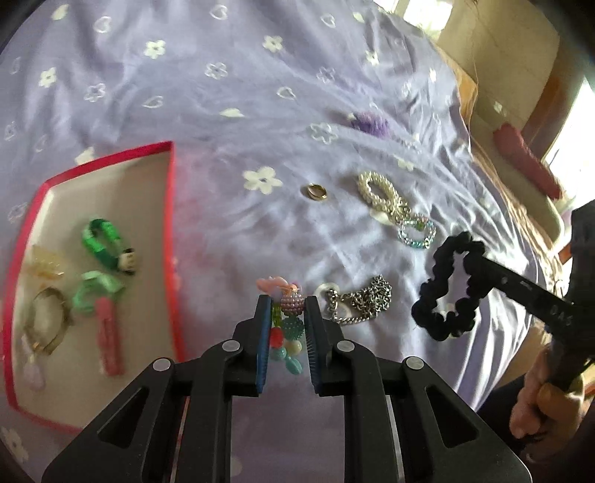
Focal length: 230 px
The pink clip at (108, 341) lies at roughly 5 inches from the camera.
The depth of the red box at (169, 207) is 7 inches.
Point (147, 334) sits 5 inches from the camera.
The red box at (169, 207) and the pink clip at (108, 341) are 5 inches apart.
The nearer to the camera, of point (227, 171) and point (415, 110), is point (227, 171).
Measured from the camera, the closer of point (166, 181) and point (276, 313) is point (276, 313).
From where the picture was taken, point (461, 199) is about 13 inches away.
